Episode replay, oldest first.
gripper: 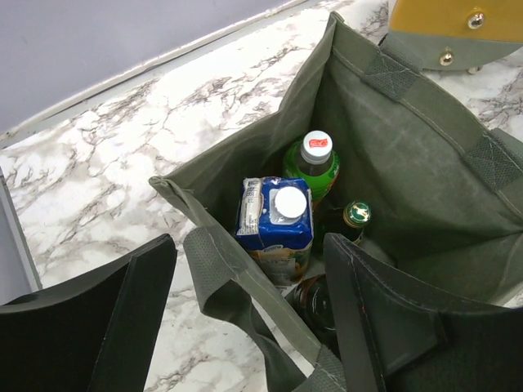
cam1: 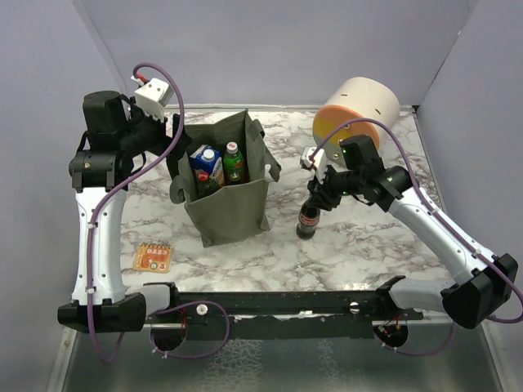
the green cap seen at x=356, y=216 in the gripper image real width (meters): 0.028
